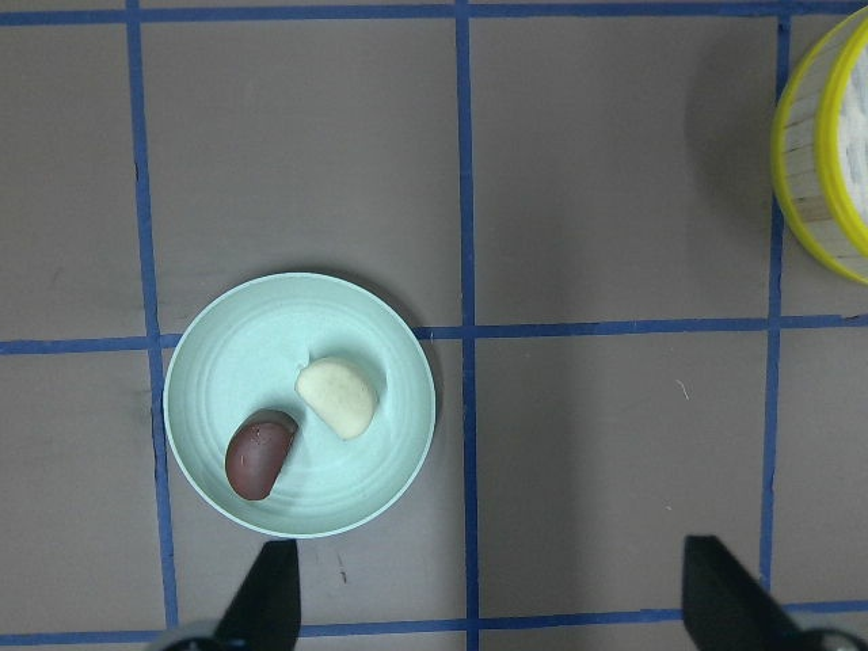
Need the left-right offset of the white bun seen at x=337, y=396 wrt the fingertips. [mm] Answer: Close to 84 millimeters left.
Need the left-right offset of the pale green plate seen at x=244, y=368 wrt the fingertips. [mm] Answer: Close to 161 millimeters left.
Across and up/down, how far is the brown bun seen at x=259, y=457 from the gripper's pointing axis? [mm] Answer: It's 140 millimeters left and 66 millimeters down in the gripper's frame.
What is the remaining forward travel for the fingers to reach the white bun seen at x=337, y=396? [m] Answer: About 0.286 meters.
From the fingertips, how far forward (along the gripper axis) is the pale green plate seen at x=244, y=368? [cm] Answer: Estimated 32.4 centimeters.
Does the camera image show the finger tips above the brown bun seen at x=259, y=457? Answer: No.
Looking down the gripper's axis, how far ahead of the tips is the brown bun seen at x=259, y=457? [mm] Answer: Roughly 284 millimeters ahead of the tips.
